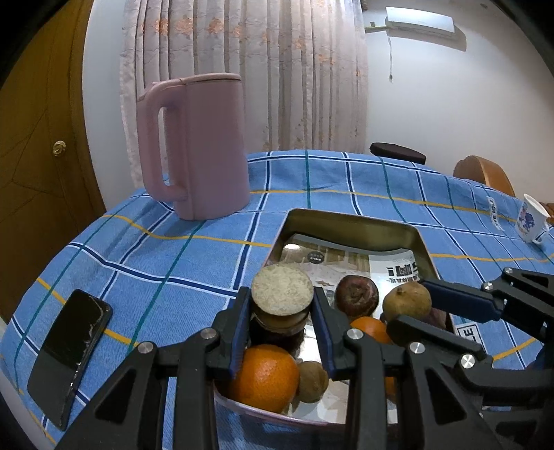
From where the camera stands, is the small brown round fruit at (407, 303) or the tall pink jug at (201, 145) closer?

small brown round fruit

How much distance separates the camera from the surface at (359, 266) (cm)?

21.9

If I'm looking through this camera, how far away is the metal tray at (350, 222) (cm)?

22.6

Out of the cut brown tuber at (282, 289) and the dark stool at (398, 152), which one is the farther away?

dark stool

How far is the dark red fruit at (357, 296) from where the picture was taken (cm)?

15.6

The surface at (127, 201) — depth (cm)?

30.4

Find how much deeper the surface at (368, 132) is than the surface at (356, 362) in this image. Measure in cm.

215.3

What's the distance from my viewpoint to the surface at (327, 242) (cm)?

24.7

